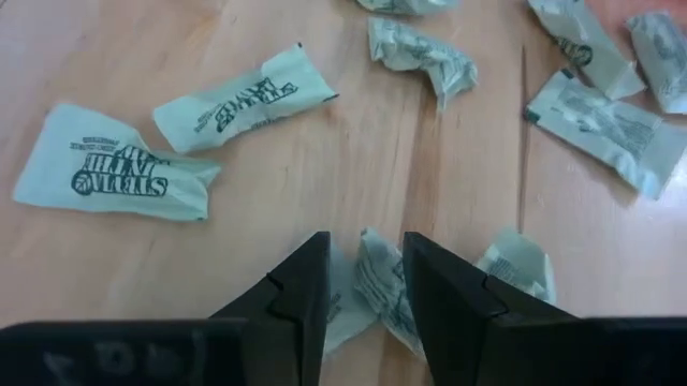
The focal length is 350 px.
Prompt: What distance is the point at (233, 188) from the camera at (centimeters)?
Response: 12.1 cm.

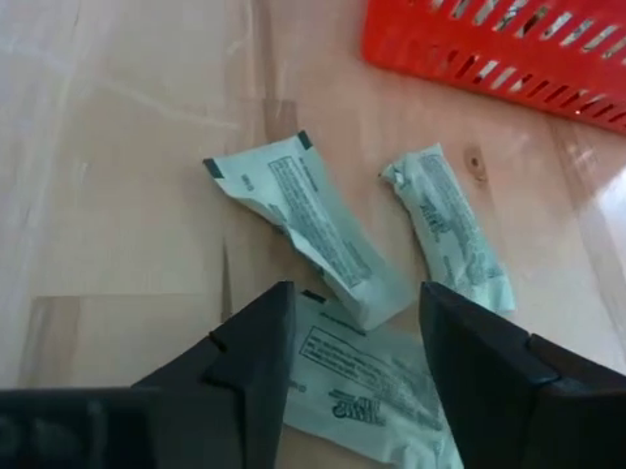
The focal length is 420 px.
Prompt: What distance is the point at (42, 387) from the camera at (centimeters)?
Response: 9.4 cm.

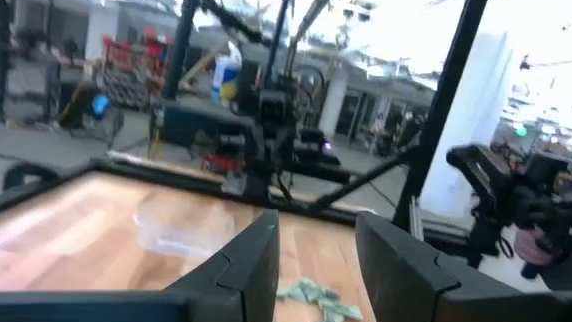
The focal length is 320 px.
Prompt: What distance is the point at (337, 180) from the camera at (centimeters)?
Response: 115.0 cm.

